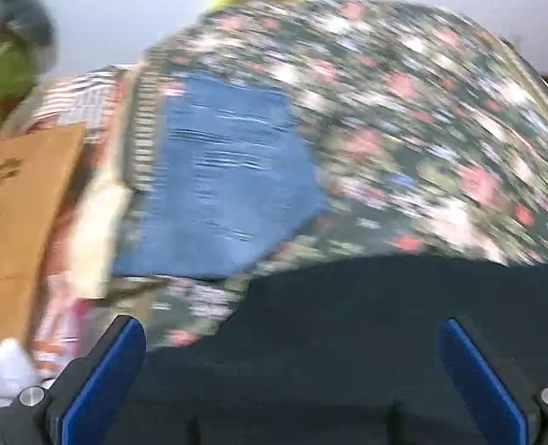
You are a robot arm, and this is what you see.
When you look at this picture and think about how far things are from the camera, which would you say is nearer, point (107,263) or point (449,7)?
Answer: point (107,263)
From the camera's point of view, is point (241,88) or point (430,147) farther away?
Answer: point (241,88)
What's the depth to point (361,141)?
Answer: 40.8 centimeters
Say which is more distant from the camera: point (435,162) or point (176,54).
Answer: point (176,54)
